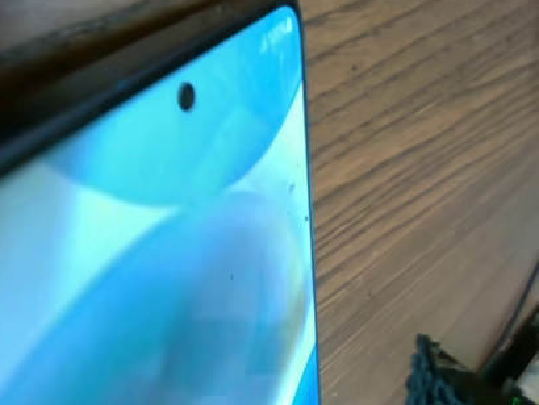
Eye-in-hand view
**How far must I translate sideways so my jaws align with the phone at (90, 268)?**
Probably 0.026 m to the left.

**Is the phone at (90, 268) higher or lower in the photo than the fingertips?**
The phone at (90, 268) is higher in the photo.

